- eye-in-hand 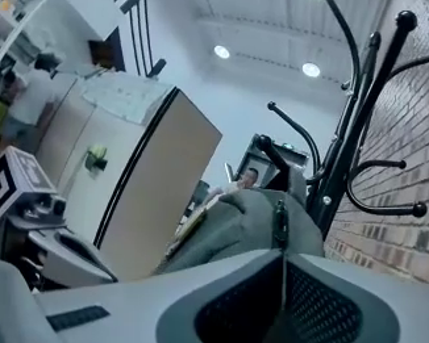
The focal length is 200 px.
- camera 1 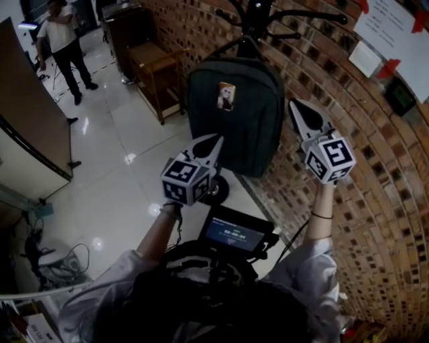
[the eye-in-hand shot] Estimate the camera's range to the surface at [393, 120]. 66.3 centimeters or so.
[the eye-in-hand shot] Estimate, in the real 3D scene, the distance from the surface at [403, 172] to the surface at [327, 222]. It's about 50.6 centimeters.
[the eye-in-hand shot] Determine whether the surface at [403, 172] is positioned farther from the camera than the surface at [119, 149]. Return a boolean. false
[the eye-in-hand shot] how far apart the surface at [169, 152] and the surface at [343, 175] approx 163.7 centimeters
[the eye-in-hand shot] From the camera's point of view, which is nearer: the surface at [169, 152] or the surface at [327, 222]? The surface at [327, 222], I think.
